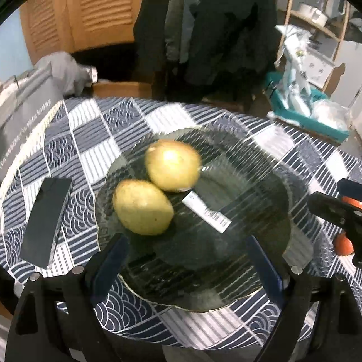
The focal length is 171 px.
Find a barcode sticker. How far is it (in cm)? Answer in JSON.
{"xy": [206, 211], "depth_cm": 24.0}
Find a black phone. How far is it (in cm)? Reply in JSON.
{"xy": [46, 223], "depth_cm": 19.8}
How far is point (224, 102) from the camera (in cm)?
72.4
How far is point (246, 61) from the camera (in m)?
0.445
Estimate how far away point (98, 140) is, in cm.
29.1
